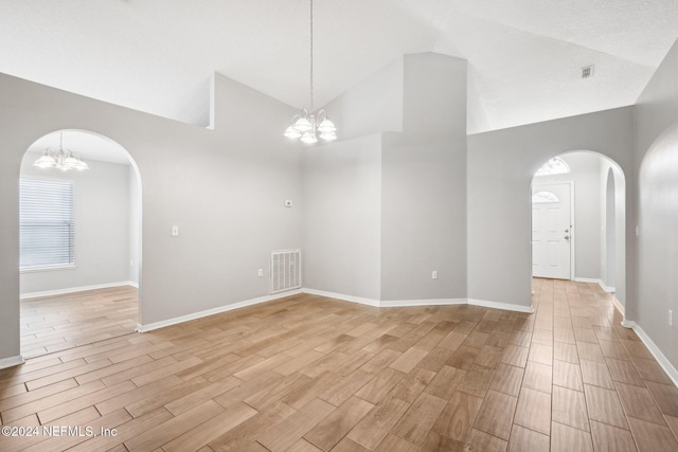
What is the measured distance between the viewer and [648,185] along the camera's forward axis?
9.41 feet

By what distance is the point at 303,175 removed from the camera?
5.37 metres

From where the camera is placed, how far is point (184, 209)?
147 inches

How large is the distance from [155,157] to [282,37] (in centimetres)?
222

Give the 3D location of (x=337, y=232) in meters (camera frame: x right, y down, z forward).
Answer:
(-0.03, 0.11, 4.91)

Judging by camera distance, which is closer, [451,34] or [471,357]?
[471,357]

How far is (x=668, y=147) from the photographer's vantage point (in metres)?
2.40

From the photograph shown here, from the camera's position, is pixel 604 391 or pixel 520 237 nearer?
pixel 604 391

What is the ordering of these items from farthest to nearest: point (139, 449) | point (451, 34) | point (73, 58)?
1. point (451, 34)
2. point (73, 58)
3. point (139, 449)

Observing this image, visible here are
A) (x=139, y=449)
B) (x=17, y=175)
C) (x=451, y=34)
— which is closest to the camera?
(x=139, y=449)

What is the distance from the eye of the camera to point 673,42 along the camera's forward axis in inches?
98.3

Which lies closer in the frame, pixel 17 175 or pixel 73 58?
pixel 17 175

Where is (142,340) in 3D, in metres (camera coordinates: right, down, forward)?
(-2.16, 1.26, 3.11)

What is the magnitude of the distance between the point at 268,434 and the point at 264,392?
0.46 m

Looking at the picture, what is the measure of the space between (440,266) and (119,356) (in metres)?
4.16

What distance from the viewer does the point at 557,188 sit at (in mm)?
6449

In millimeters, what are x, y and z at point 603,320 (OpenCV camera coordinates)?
(3483, 1242, 3727)

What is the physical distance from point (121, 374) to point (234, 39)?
3.81 metres

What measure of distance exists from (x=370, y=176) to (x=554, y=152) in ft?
8.27

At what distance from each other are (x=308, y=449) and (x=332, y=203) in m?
3.78

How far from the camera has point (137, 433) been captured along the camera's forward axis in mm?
1684

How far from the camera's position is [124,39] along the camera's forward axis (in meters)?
3.12

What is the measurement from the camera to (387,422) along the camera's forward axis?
5.85 ft
